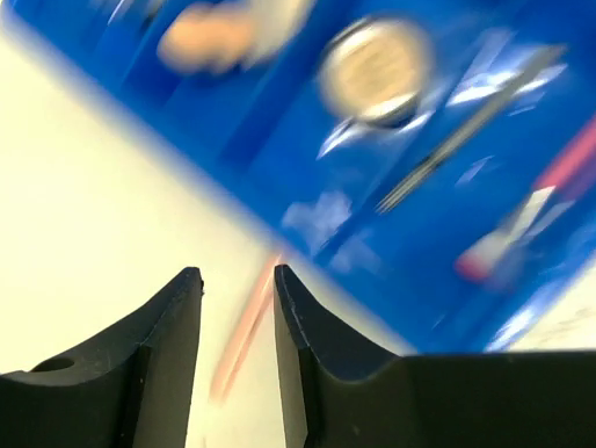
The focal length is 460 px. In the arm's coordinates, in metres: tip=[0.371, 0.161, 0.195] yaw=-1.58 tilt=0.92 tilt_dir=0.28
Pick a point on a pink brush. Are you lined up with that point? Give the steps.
Pink brush: at (581, 163)
Spot straight below the gripper: (303, 252)
Error right in the picture ≈ 0.138 m
Error up in the picture ≈ 0.045 m
Picture right, in the arm's axes = (cos(yaw), sin(yaw)) = (cos(-1.58), sin(-1.58)) = (-0.009, -1.000)
Picture up, in the arm's axes = (-sin(yaw), cos(yaw)) = (1.000, -0.009)
Move = error right × picture right + error up × picture up = 0.138 × (-0.009, -1.000) + 0.045 × (1.000, -0.009) = (0.044, -0.138) m
Goal = tip + move = (0.371, 0.161) + (0.044, -0.138) = (0.415, 0.023) m
Distance to move = √(0.044² + (-0.138)²) = 0.145 m
Lined up (within 0.02 m)? 0.145 ≥ 0.02, so no
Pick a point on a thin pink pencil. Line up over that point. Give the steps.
Thin pink pencil: at (259, 302)
Spot straight below the gripper: (303, 252)
Error right in the picture ≈ -0.056 m
Error up in the picture ≈ -0.044 m
Picture right, in the arm's axes = (cos(yaw), sin(yaw)) = (cos(-1.58), sin(-1.58)) = (-0.009, -1.000)
Picture up, in the arm's axes = (-sin(yaw), cos(yaw)) = (1.000, -0.009)
Move = error right × picture right + error up × picture up = -0.056 × (-0.009, -1.000) + (-0.044) × (1.000, -0.009) = (-0.043, 0.056) m
Goal = tip + move = (0.371, 0.161) + (-0.043, 0.056) = (0.328, 0.217) m
Distance to move = √((-0.043)² + 0.056²) = 0.071 m
Lined up to begin with (within 0.02 m)? 0.071 ≥ 0.02, so no
